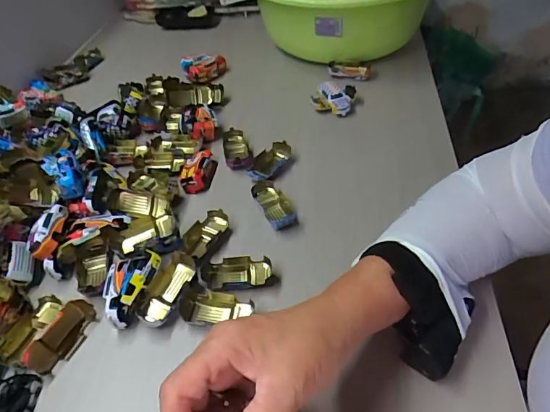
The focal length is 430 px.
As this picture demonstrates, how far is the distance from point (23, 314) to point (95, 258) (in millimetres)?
80

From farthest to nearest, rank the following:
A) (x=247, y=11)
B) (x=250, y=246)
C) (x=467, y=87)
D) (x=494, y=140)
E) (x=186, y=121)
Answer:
(x=494, y=140), (x=467, y=87), (x=247, y=11), (x=186, y=121), (x=250, y=246)

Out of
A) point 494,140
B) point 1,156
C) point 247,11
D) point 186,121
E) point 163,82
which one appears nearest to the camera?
point 1,156

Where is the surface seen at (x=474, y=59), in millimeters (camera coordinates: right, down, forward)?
(492, -362, 1065)

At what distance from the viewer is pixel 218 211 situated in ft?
1.494

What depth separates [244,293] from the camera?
1.286 ft

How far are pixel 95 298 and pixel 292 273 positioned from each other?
0.619 ft

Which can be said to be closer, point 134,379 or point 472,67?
point 134,379

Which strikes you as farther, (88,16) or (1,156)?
(88,16)

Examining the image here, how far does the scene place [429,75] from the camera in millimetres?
663

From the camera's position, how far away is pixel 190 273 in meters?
0.400

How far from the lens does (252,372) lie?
0.244 metres

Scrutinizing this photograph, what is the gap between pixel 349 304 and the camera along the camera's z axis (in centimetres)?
28.3

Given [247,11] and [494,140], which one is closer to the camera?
[247,11]

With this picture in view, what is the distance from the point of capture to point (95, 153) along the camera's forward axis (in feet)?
1.741

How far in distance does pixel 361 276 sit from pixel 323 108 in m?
0.362

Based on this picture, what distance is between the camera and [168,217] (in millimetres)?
439

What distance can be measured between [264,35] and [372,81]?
379mm

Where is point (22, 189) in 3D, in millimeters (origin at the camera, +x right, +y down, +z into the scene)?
(-263, -18, 450)

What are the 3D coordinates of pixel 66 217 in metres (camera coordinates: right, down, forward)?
(-0.213, 0.011, 0.440)

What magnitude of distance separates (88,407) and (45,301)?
0.372 feet

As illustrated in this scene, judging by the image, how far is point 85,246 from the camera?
1.438 ft

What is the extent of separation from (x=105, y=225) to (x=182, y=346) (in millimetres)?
155
